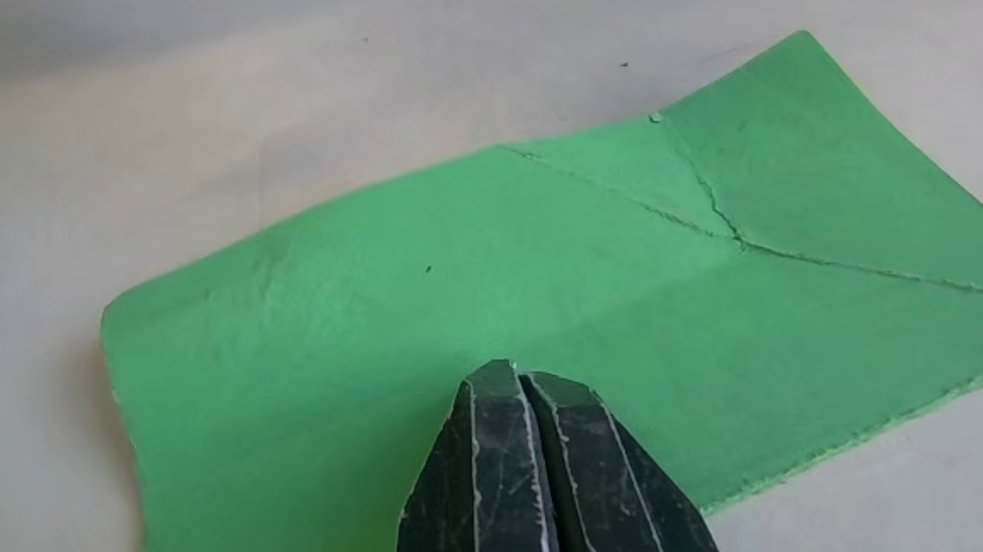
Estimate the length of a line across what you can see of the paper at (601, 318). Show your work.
Real size ~ 15.0 cm
Endpoints: (147, 523), (936, 169)
Size in the image = sqrt((936 - 147)**2 + (523 - 169)**2) = 865 px
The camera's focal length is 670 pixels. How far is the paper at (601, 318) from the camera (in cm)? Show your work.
Depth = focal length * real size / size in the image = 670 * 15.0 / 865 = 11.6 cm
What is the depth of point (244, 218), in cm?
13.7
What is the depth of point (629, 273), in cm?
11.8
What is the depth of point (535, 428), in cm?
7.5
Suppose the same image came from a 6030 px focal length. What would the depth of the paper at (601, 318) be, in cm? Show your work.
Depth = focal length * real size / size in the image = 6030 * 15.0 / 865 = 104.6 cm
